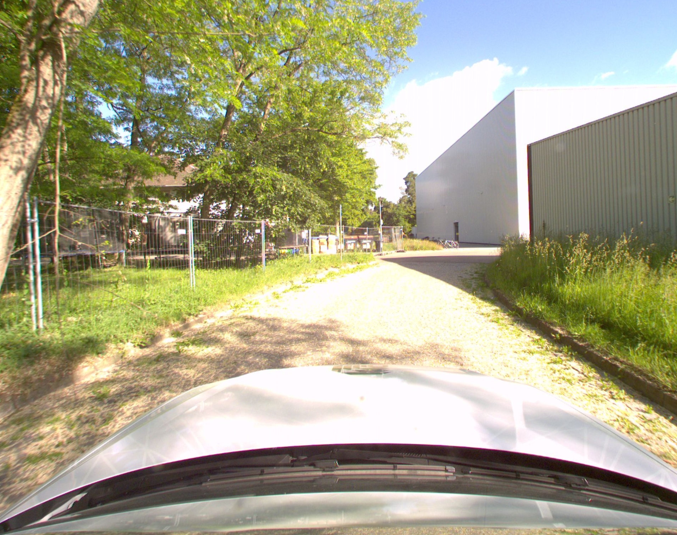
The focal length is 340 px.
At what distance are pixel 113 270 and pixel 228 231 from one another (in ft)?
18.0

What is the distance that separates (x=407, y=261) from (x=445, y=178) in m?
40.6

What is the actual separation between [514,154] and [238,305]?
31.4m

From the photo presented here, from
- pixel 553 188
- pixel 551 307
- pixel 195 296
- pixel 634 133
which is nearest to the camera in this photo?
pixel 551 307

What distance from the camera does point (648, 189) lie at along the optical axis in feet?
31.9

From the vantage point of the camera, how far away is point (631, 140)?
33.2 feet

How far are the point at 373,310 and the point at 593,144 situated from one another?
11.3m

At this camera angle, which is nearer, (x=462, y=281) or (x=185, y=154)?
(x=462, y=281)

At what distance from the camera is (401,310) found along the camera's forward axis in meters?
6.73

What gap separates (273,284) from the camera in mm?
10391

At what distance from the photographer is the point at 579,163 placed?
41.3ft

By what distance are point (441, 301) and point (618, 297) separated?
3.30 metres

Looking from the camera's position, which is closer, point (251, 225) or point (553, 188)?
point (251, 225)

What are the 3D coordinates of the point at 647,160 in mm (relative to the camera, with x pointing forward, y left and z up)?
(9609, -9250, 3160)

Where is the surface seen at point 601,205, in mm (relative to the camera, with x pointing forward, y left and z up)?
(11679, -9382, 2164)

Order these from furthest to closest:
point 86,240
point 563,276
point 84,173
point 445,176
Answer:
1. point 445,176
2. point 84,173
3. point 563,276
4. point 86,240

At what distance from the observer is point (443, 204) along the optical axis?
180 ft

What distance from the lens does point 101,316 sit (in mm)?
5483

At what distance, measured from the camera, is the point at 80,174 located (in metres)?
19.5

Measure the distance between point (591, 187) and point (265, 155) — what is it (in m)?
12.2

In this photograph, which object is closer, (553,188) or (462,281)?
(462,281)

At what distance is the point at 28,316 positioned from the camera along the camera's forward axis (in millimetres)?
4627

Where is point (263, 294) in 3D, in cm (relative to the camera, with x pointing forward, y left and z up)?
(948, 200, -70)
